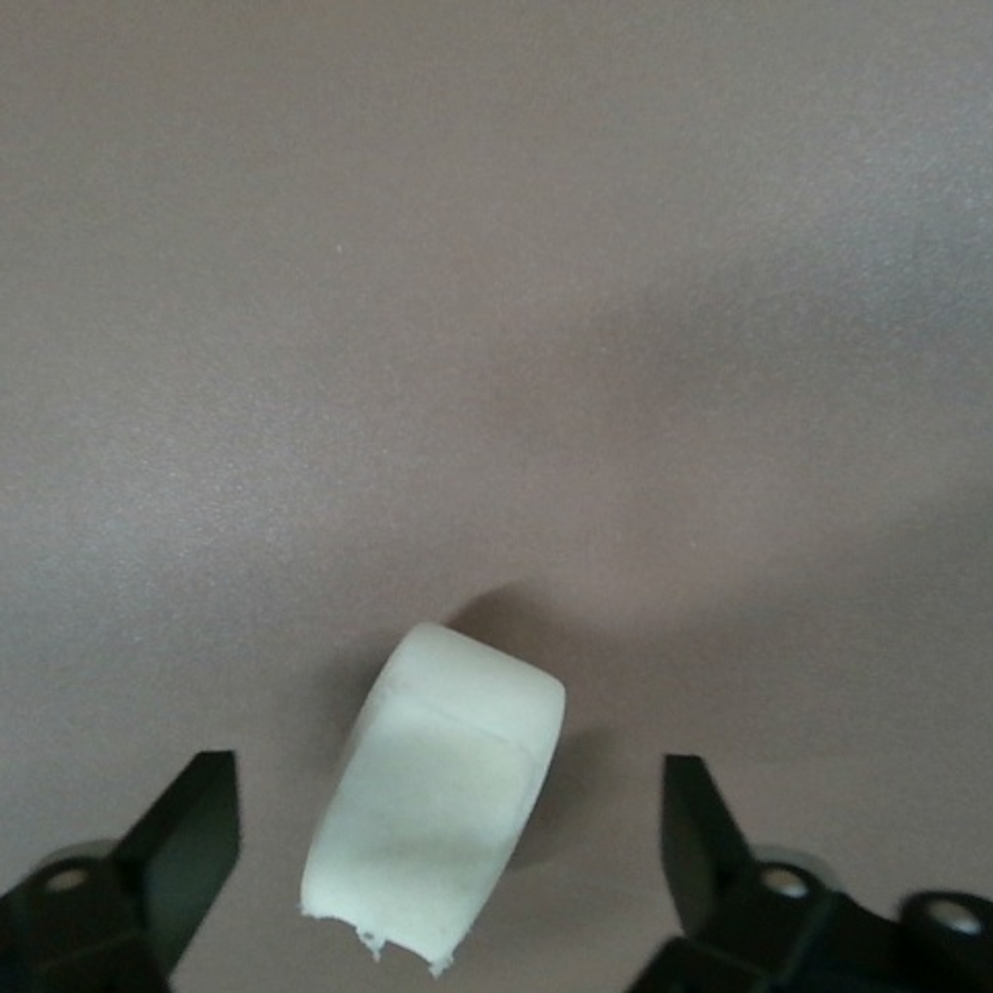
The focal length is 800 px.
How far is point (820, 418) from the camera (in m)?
0.17
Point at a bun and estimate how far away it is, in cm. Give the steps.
Pixel: (441, 814)
Edges: (364, 945), (496, 650)
Span in the image = √((496 - 364)² + (945 - 650)²) = 323 px
Actual span ≈ 6.2 cm
Distance = focal length × actual span / span in the image = 800 × 6.2 / 323 = 15.4 cm
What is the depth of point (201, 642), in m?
0.19
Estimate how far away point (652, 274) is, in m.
0.17
